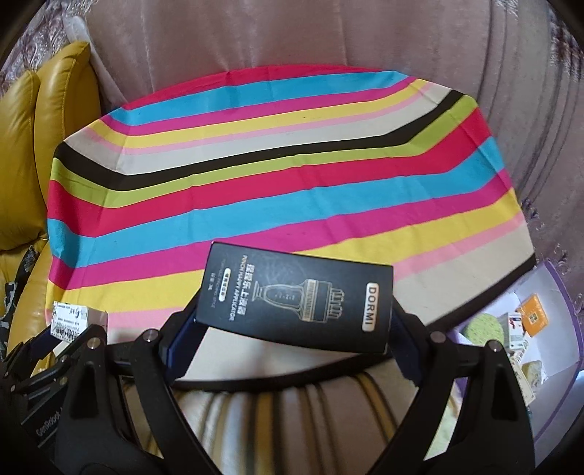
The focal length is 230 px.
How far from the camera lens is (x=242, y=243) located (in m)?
0.264

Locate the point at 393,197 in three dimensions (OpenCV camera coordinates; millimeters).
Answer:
(147, -46, 312)

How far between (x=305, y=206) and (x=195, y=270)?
164mm

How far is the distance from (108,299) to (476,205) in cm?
58.2

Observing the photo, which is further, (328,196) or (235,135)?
(235,135)

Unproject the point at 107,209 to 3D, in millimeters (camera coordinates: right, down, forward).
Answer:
(-356, -35, 314)

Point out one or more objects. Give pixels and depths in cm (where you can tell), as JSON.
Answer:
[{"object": "purple-edged bin", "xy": [529, 322]}, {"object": "black DORMI box", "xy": [296, 300], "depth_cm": 8.1}, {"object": "striped cushion", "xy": [292, 413], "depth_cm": 12.2}, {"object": "white box", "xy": [71, 316]}]

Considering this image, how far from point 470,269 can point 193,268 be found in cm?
34.2

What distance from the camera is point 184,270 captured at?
0.239 meters

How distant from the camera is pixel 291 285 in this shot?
0.273 ft

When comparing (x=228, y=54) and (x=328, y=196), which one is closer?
(x=328, y=196)

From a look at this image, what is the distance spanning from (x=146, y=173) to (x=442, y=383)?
51.2 cm

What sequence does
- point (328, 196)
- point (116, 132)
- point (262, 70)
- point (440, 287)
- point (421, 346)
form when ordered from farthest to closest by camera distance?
point (262, 70), point (116, 132), point (328, 196), point (440, 287), point (421, 346)

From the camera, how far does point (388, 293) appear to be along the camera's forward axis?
0.263 ft

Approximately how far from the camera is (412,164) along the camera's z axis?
1.236 feet

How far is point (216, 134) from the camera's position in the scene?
1.487ft

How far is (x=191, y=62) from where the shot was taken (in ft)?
1.328

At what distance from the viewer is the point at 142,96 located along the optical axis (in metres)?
0.430
